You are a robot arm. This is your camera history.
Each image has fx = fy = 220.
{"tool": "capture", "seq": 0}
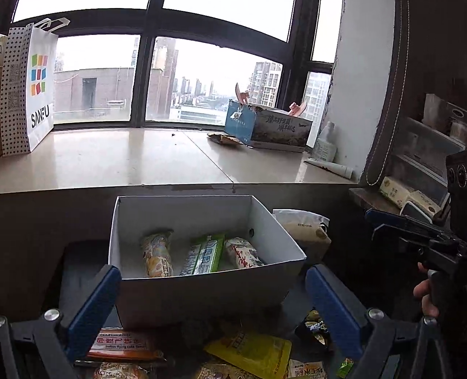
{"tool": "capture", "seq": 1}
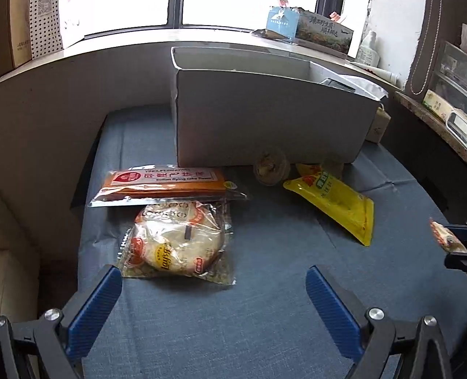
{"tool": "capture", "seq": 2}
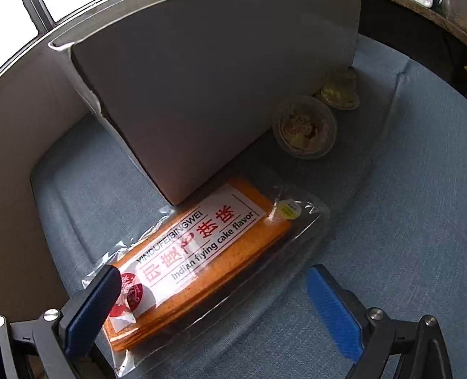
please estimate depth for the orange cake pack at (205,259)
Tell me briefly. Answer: 112 mm from the camera.
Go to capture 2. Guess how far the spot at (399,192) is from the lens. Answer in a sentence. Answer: The camera is 142 mm from the spot at (399,192).
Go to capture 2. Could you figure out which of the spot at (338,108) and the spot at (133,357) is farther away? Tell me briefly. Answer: The spot at (338,108), I'd say.
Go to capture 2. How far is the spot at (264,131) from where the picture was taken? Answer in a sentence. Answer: The spot at (264,131) sits about 175 mm away.
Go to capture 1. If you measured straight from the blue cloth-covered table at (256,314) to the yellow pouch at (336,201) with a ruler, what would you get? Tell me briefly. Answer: Looks like 158 mm.
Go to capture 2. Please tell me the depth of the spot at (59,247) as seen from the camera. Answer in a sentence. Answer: The depth is 150 mm.
